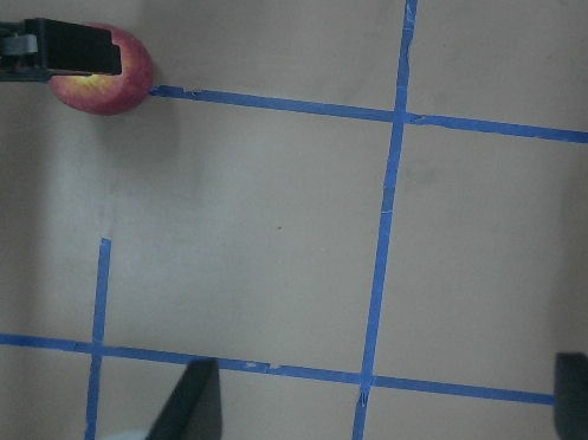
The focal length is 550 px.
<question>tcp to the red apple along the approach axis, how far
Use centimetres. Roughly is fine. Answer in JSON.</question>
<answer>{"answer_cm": 27}</answer>
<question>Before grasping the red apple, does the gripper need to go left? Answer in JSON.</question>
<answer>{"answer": true}</answer>
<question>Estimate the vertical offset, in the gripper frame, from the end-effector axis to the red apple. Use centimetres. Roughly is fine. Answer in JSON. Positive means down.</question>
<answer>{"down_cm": -9}</answer>
